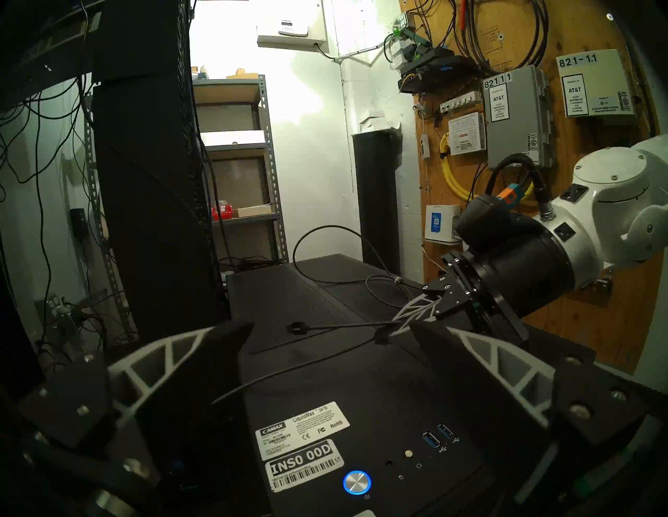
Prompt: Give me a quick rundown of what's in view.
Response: The gripper's jaws are over a black computer case with white labels and a lit round button, with loose cables lying across it. A white and black robot arm reaches in from the right, in front of a wooden board holding utility boxes and wiring. Metal shelving and more hanging cables are in the background on the left.

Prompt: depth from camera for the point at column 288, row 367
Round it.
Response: 0.3 m

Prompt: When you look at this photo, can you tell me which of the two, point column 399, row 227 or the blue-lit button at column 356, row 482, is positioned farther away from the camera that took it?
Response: Point column 399, row 227

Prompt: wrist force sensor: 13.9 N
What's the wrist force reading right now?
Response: The wrist force sensor reads 13.9 N.

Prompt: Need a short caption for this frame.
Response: A robot arm and gripper work around a black computer case in a cluttered wiring room.

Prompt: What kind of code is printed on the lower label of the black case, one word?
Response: Barcode

